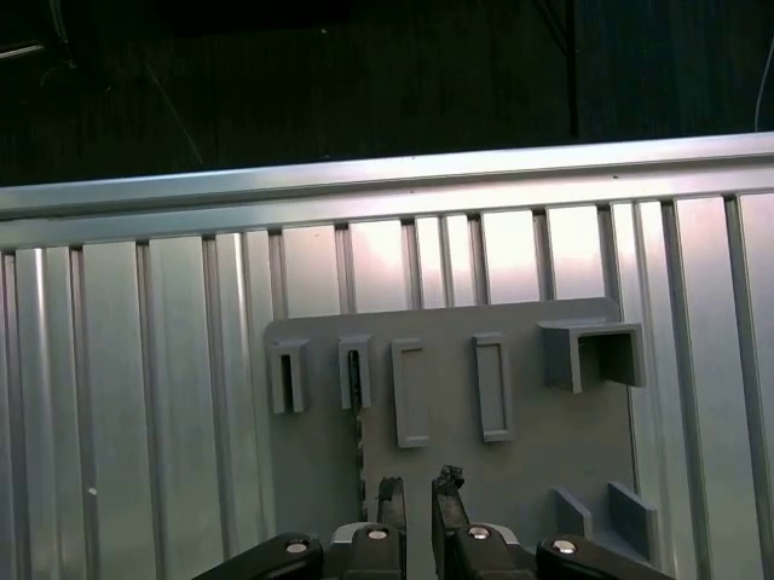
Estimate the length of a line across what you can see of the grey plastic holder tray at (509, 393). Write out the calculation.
Actual size ≈ 20.6 cm
Opposite edges: (273, 453), (629, 430)
Size in the image = √((629 − 273)² + (453 − 430)²) = 357 px
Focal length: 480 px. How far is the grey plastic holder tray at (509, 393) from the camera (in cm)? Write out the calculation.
Distance from the camera = focal length × actual size / size in the image = 480 × 20.6 / 357 = 27.7 cm
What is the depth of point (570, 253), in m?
0.29
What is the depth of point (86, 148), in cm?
110.2
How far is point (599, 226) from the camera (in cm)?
29.2
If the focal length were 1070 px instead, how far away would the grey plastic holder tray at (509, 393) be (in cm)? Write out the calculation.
Distance from the camera = focal length × actual size / size in the image = 1070 × 20.6 / 357 = 61.7 cm
